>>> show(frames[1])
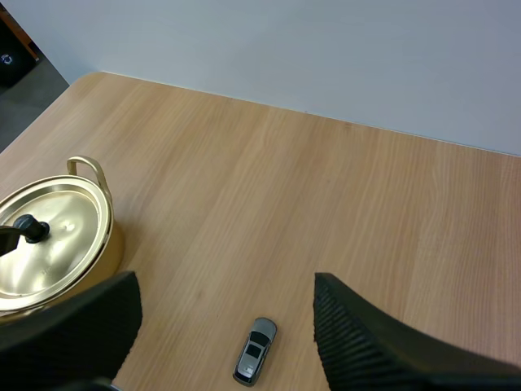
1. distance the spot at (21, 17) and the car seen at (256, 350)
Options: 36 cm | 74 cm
74 cm
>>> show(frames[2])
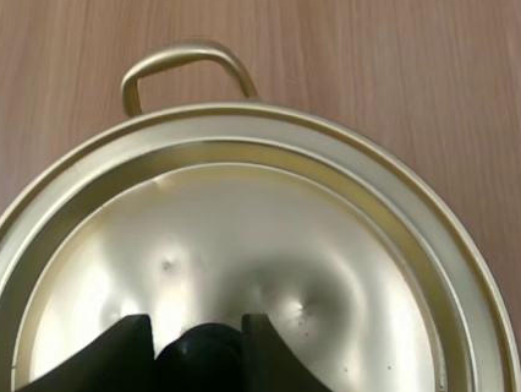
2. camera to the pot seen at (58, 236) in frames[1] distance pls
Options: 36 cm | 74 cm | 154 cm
36 cm
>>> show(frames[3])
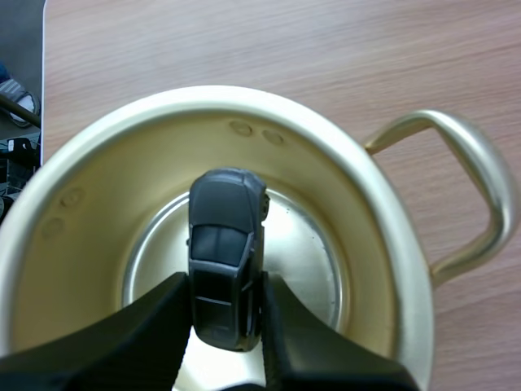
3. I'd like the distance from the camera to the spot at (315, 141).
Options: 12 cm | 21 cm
12 cm
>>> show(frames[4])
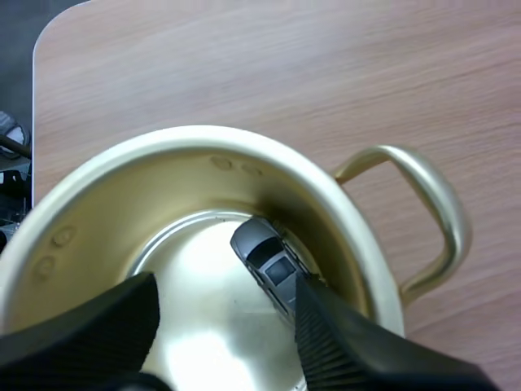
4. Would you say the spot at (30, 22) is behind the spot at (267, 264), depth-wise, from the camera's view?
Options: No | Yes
Yes
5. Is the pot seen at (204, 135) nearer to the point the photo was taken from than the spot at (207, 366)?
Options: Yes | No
Yes
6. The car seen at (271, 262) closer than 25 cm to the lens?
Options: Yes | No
Yes
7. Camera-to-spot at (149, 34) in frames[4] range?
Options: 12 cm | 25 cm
25 cm
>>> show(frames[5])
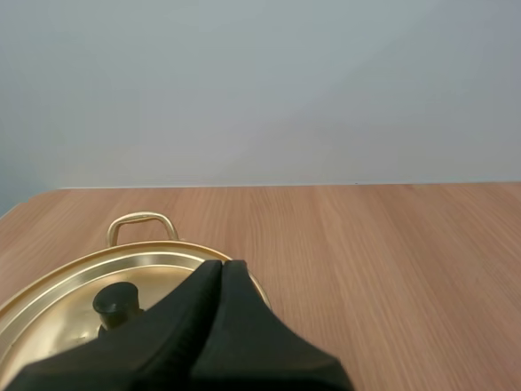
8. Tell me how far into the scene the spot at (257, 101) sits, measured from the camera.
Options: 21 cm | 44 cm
44 cm
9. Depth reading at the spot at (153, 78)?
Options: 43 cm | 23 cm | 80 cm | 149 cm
43 cm
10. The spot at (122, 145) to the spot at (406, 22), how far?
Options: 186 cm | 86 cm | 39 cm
39 cm
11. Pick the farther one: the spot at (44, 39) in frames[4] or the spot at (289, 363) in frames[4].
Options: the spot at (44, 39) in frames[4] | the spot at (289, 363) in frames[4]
the spot at (44, 39) in frames[4]
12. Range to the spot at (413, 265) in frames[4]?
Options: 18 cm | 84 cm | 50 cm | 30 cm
18 cm
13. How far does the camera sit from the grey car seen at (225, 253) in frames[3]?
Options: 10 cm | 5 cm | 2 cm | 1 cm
10 cm
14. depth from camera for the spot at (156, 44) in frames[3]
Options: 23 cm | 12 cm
23 cm
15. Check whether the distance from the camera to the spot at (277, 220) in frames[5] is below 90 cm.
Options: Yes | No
Yes
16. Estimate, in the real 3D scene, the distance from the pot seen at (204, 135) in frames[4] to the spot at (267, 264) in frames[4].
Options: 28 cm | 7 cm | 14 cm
7 cm
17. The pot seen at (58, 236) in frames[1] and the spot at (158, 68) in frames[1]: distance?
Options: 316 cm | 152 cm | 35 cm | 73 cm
35 cm
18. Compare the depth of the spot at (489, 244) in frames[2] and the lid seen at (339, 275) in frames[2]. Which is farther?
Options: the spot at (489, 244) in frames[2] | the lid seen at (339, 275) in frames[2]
the spot at (489, 244) in frames[2]
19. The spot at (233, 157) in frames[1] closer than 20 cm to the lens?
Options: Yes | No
No
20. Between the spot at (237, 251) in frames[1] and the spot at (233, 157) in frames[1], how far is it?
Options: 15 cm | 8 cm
15 cm
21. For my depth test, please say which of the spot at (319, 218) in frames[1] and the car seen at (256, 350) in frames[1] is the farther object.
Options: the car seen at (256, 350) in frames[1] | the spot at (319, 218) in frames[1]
the spot at (319, 218) in frames[1]
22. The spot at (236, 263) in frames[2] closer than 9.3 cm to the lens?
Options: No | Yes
No
